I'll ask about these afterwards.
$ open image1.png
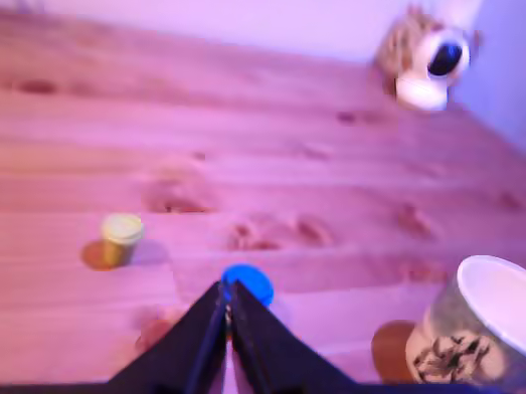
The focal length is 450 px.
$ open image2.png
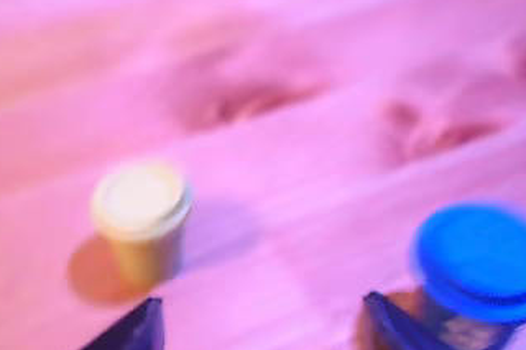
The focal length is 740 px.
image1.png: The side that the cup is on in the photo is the left.
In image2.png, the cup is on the left.
